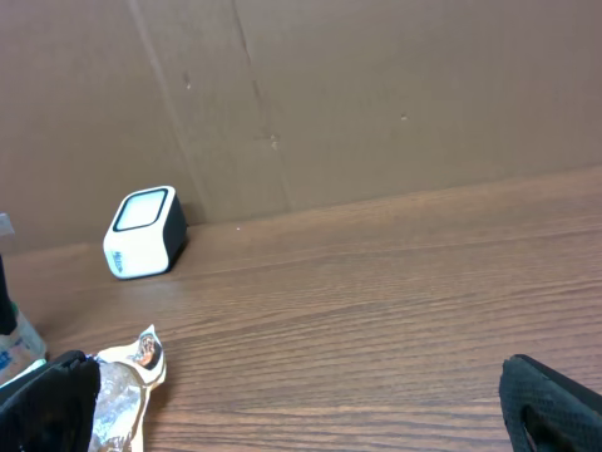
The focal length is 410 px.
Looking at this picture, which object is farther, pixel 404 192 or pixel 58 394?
pixel 404 192

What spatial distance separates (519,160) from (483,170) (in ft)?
0.16

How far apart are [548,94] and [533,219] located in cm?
17.6

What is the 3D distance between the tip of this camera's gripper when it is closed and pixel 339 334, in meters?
0.29

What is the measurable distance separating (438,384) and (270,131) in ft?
1.40

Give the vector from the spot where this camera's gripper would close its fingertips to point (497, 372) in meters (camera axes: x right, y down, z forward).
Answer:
(0.142, 0.073, 0.199)

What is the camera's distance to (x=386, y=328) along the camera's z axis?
1.194 feet

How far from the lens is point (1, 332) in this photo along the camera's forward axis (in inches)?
15.75

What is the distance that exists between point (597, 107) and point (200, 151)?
0.56 meters

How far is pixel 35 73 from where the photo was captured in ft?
2.07

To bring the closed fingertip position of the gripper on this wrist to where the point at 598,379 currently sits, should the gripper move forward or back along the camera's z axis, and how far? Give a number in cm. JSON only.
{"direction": "forward", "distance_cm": 17.4}

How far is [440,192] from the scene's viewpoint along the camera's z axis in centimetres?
58.5

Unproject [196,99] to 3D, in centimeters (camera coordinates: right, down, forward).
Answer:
(-15.4, -18.6, 60.2)

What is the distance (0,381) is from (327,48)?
532 millimetres

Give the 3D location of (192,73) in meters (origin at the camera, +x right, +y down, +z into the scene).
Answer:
(-0.156, -0.219, 0.585)

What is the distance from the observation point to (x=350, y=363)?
338mm

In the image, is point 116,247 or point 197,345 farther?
point 116,247

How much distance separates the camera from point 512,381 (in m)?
0.09

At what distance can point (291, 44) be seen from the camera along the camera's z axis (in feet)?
1.78

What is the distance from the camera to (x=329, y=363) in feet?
1.13

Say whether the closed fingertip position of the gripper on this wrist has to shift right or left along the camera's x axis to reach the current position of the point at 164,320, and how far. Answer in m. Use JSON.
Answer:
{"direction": "left", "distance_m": 0.155}

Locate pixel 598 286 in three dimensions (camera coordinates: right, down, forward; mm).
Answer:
(257, 53, 344)

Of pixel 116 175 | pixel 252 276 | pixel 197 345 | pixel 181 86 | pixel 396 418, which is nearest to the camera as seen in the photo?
pixel 396 418

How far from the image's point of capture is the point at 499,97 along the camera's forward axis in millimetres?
526

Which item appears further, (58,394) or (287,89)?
(287,89)

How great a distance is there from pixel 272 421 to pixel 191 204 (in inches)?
17.82

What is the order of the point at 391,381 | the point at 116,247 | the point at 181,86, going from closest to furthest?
the point at 391,381 < the point at 116,247 < the point at 181,86
